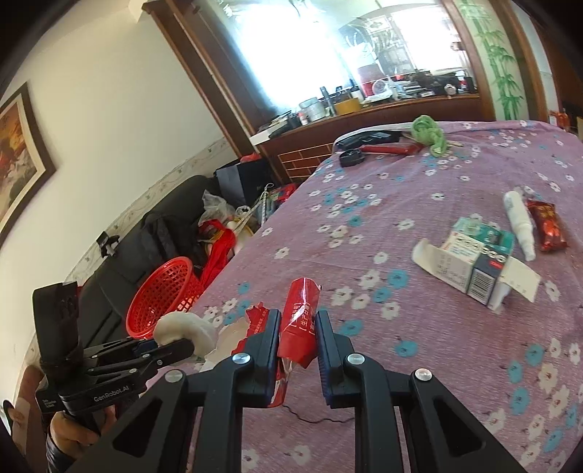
Query: What's the z-distance of the point at (195, 261) from the camera? Answer in millimetres.
Result: 957 mm
Query: How far would I have to move to get from the point at (133, 262) to the floral cloth located at (419, 189) in a straight line? Answer in millimetres.
Result: 1317 mm
Query: Give me the depth of the floral cloth located at (419, 189). Answer in millimetres.
Result: 322 mm
Query: From where this photo was taken, how far away is the point at (139, 127)? Answer in millimetres.
Result: 1064 mm
Query: Let me know the depth of the point at (368, 204). Answer in millimetres.
Result: 352 mm
Query: the depth at the point at (215, 290)? Answer in millimetres.
Result: 355 mm
Query: How far away from the viewer does the point at (308, 196) sit? Answer in millimetres.
Result: 472 mm
Query: In this picture, how far from the camera is the point at (262, 218)? Answer in millimetres.
Result: 1071 mm
